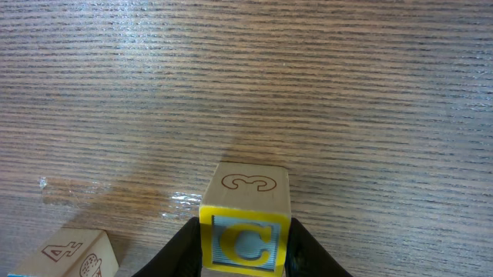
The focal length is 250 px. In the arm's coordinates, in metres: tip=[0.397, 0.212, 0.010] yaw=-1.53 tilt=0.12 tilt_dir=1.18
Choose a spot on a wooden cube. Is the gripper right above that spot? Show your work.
Wooden cube: pixel (245, 205)
Going straight down, the gripper lands at: (243, 229)
Gap right in the image ≈ 0.002 m
Gap up in the image ≈ 0.017 m
Image right, in the arm's axes = (cos(yaw), sin(yaw)) = (cos(-1.53), sin(-1.53)) = (0.041, -0.999)
Image up, in the arm's axes = (-sin(yaw), cos(yaw)) = (0.999, 0.041)
Move = gap right × image right + gap up × image up = 0.002 × (0.041, -0.999) + 0.017 × (0.999, 0.041) = (0.017, -0.001) m
Goal = tip + move = (0.397, 0.212) + (0.017, -0.001) = (0.414, 0.211) m
Distance to move = √(0.017² + (-0.001)²) = 0.017 m
Lined up (within 0.02 m)? 0.017 < 0.02, so yes
